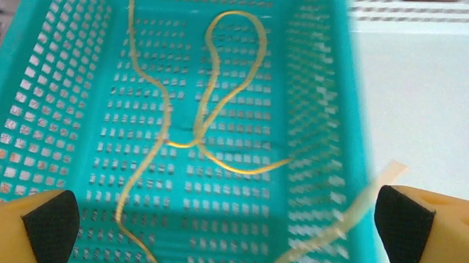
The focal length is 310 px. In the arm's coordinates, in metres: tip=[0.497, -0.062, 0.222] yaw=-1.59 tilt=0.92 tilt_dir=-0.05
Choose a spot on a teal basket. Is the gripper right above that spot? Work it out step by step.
Teal basket: at (66, 117)
Going straight down, the gripper lands at: (215, 229)
Error right in the picture ≈ -0.136 m
Error up in the picture ≈ 0.092 m
Picture right, in the arm's axes = (cos(yaw), sin(yaw)) = (cos(-1.59), sin(-1.59)) = (-0.019, -1.000)
Picture up, in the arm's axes = (-sin(yaw), cos(yaw)) = (1.000, -0.019)
Move = error right × picture right + error up × picture up = -0.136 × (-0.019, -1.000) + 0.092 × (1.000, -0.019) = (0.095, 0.134) m
Target = tip + move = (0.497, -0.062) + (0.095, 0.134) = (0.592, 0.072) m
Distance to move = √(0.095² + 0.134²) = 0.164 m
Lined up (within 0.02 m)? 0.164 ≥ 0.02, so no
